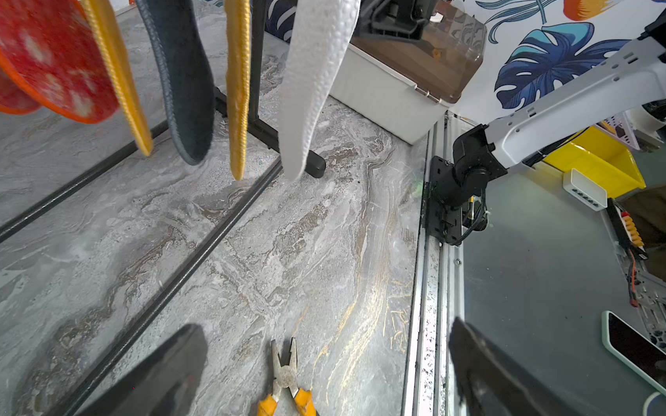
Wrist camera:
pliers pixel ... (284, 379)
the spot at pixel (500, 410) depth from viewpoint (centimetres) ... 8.1
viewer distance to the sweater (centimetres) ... Sweater not visible.
